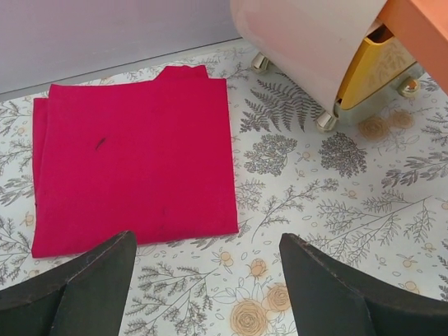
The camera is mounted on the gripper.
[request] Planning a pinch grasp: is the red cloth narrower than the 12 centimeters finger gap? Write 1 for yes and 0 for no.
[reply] 0
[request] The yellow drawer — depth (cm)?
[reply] Approximately 28.3 centimeters
